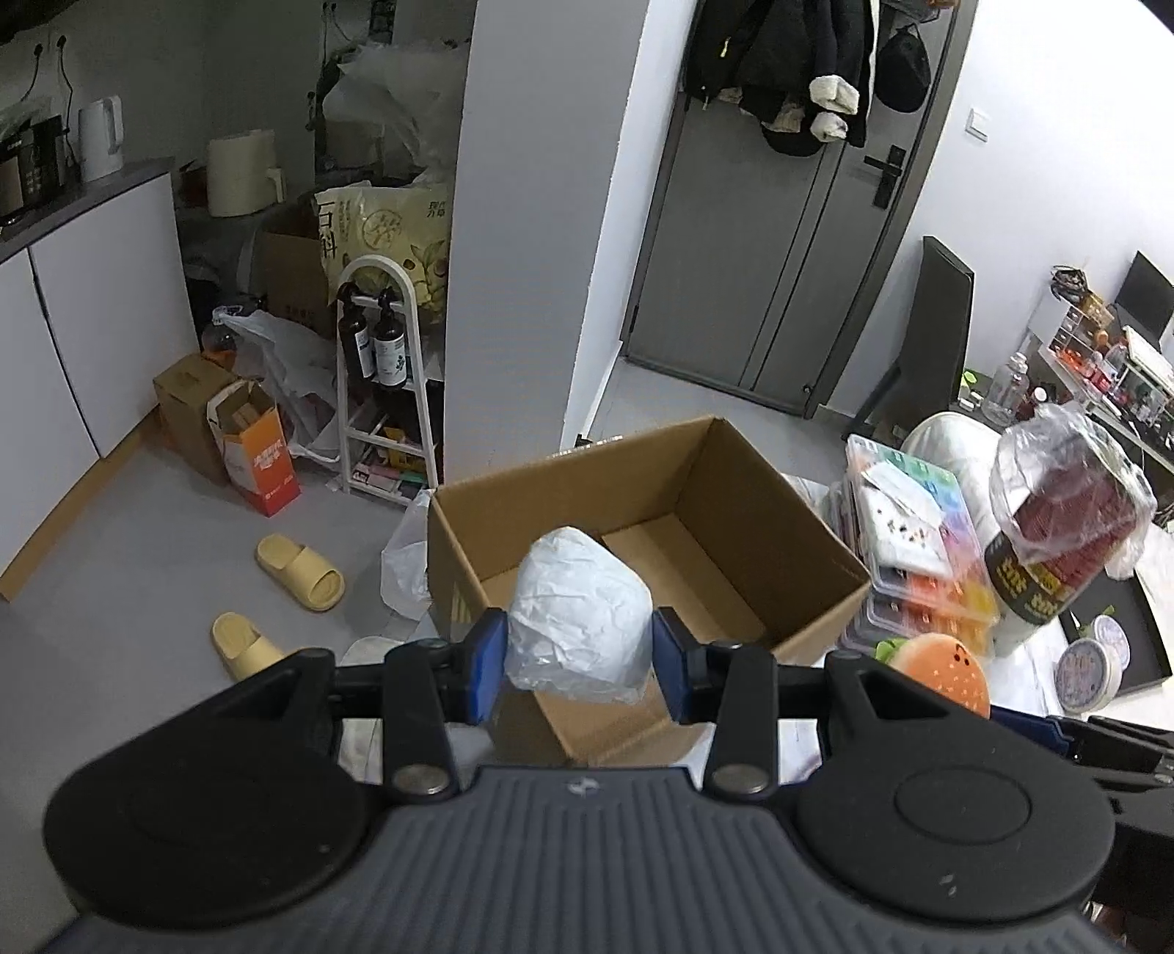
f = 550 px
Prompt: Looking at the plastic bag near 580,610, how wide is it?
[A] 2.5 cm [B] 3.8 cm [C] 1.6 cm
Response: B

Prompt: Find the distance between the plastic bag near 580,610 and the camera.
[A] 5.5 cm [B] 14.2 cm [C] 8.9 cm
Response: B

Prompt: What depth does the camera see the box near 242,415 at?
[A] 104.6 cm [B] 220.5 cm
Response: A

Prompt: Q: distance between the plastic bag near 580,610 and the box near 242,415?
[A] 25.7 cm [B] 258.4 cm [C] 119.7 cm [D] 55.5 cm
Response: C

